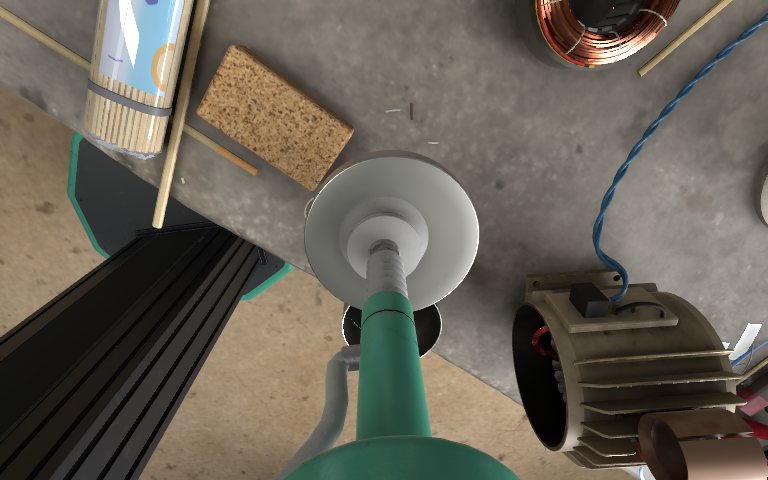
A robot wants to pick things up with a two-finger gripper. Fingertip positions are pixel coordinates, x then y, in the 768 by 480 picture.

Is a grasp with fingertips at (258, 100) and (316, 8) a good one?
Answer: No

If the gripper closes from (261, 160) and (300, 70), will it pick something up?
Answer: Yes

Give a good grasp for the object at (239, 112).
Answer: [[257, 159], [308, 74]]

